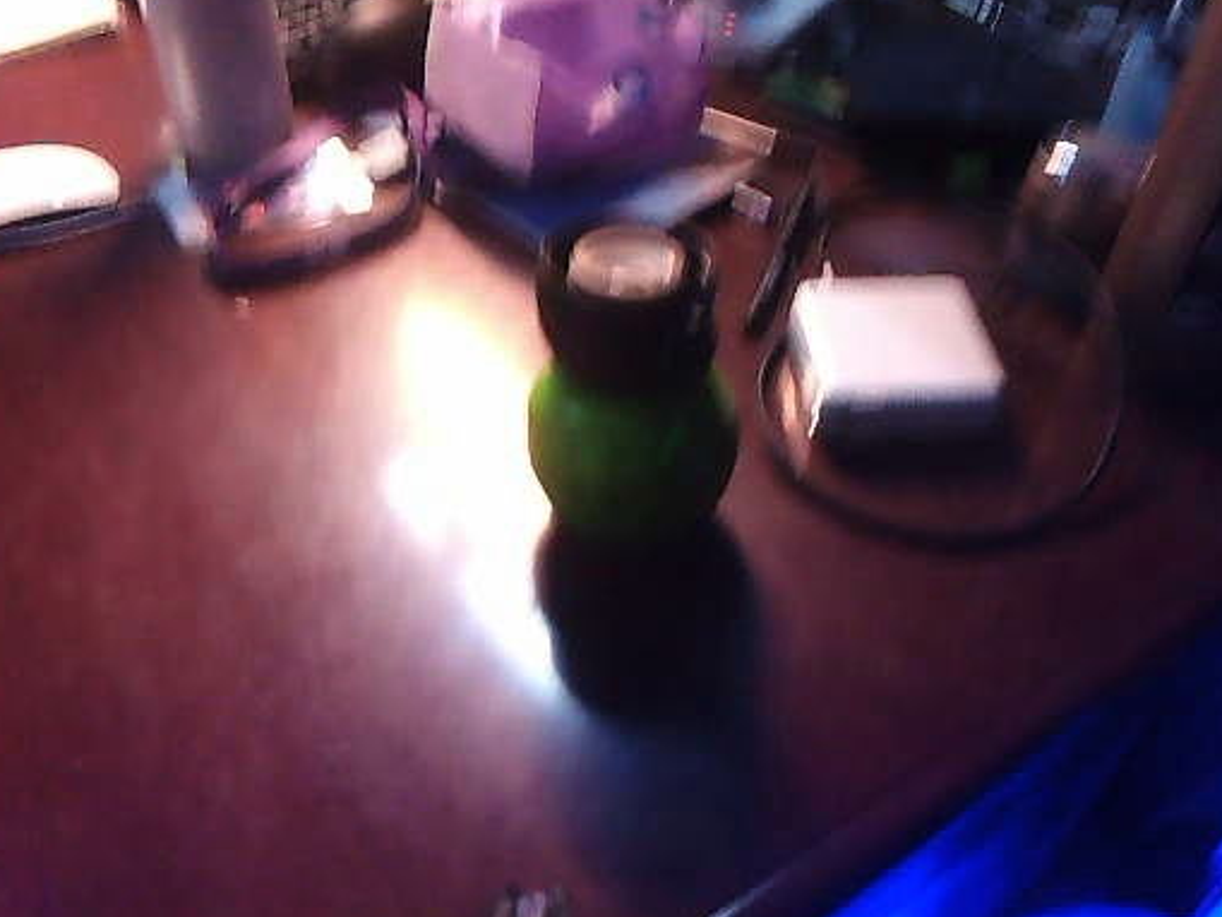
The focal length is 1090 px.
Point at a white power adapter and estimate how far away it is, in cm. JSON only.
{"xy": [894, 358], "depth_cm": 47.2}
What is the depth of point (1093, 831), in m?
1.02
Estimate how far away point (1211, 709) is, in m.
0.89
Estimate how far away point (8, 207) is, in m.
0.56
